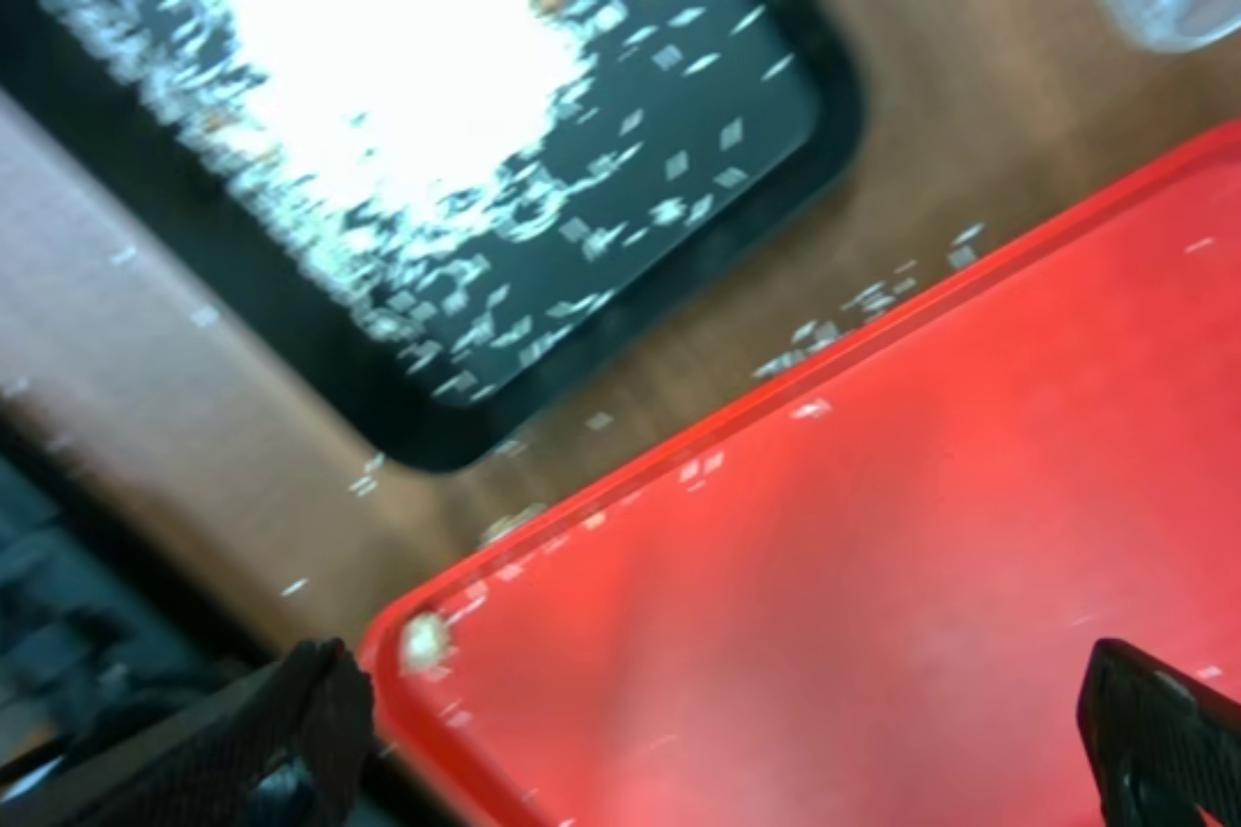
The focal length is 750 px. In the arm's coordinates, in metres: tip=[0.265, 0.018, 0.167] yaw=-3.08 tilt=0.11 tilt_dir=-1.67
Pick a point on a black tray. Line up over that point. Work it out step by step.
Black tray: at (435, 410)
Spot straight below the gripper: (713, 340)
Error right in the image ≈ -0.099 m
Error up in the image ≈ -0.025 m
Image right, in the arm's axes = (cos(yaw), sin(yaw)) = (cos(-3.08), sin(-3.08)) = (-0.998, -0.062)
Image up, in the arm's axes = (-sin(yaw), cos(yaw)) = (0.062, -0.998)
Move = error right × image right + error up × image up = -0.099 × (-0.998, -0.062) + (-0.025) × (0.062, -0.998) = (0.097, 0.031) m
Target = tip + move = (0.265, 0.018) + (0.097, 0.031) = (0.362, 0.049) m
Length of the move = √(0.097² + 0.031²) = 0.102 m
Lined up before the move (within 0.02 m)? 0.102 ≥ 0.02, so no
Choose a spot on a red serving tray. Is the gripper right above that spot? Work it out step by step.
Red serving tray: at (1120, 449)
Spot straight below the gripper: (713, 340)
Error right in the image ≈ 0.152 m
Error up in the image ≈ -0.039 m
Image right, in the arm's axes = (cos(yaw), sin(yaw)) = (cos(-3.08), sin(-3.08)) = (-0.998, -0.062)
Image up, in the arm's axes = (-sin(yaw), cos(yaw)) = (0.062, -0.998)
Move = error right × image right + error up × image up = 0.152 × (-0.998, -0.062) + (-0.039) × (0.062, -0.998) = (-0.154, 0.029) m
Target = tip + move = (0.265, 0.018) + (-0.154, 0.029) = (0.111, 0.047) m
Length of the move = √((-0.154)² + 0.029²) = 0.157 m
Lined up (within 0.02 m)? 0.157 ≥ 0.02, so no
